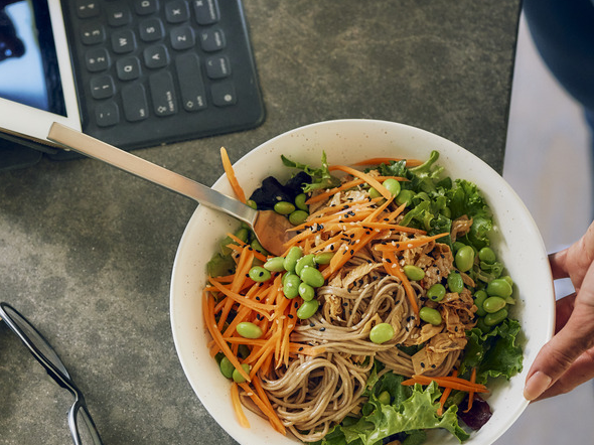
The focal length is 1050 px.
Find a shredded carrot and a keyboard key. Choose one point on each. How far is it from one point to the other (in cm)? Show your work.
Shredded carrot: pixel (446, 383), depth ~ 54.6 cm
Keyboard key: pixel (190, 83), depth ~ 63.2 cm
Gap across the image ~ 20.6 cm
Depth gap = 63.2 - 54.6 = 8.6 cm
Total distance = sqrt(gap across the image**2 + depth gap**2) = sqrt(20.6**2 + 8.6**2) = 22.3 cm
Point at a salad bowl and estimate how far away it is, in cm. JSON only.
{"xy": [359, 149], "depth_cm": 58.3}
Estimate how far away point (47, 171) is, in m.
0.642
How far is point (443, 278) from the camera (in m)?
0.557
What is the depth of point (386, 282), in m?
0.553
